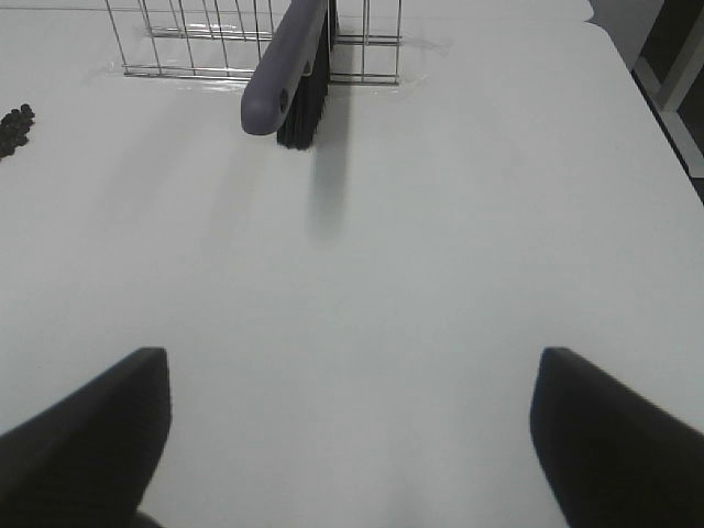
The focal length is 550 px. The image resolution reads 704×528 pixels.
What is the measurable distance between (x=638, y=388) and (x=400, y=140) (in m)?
0.294

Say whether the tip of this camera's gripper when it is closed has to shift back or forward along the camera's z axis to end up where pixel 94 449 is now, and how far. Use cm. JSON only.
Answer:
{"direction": "back", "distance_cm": 3.3}

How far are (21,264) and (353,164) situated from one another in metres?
0.283

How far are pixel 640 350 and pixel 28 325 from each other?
43.0cm

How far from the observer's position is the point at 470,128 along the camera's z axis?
21.49 inches

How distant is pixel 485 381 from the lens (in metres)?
0.368

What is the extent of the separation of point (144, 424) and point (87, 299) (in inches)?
13.38

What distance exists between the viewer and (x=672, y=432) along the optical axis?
0.084 metres

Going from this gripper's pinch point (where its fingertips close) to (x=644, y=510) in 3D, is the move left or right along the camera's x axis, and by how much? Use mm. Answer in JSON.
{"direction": "right", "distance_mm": 42}

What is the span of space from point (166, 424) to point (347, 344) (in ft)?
0.894

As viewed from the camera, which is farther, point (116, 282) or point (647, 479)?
point (116, 282)

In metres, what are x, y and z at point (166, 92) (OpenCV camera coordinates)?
(-0.192, -0.158, 0.574)

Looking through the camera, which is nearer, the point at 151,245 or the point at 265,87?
the point at 265,87

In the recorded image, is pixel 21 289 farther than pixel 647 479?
Yes

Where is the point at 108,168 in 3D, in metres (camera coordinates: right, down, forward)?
(-0.219, -0.069, 0.498)

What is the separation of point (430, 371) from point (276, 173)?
23.1 cm

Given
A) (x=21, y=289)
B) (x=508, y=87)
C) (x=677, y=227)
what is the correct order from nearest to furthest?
(x=21, y=289) < (x=677, y=227) < (x=508, y=87)

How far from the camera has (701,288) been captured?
422mm

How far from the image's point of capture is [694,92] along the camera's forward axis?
5.466ft

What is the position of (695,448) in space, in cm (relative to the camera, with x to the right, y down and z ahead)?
(4.9, 2.9, 7.9)

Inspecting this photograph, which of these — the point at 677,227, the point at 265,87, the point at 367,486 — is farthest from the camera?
the point at 677,227

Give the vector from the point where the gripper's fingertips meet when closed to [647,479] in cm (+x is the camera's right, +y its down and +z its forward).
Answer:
(4.2, 0.2, -4.1)

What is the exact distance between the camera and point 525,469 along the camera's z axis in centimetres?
33.1

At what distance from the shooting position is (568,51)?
2.093 feet

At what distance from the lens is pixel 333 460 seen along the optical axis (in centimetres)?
33.3

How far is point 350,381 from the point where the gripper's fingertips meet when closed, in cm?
25.4

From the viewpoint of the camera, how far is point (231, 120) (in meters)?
0.549
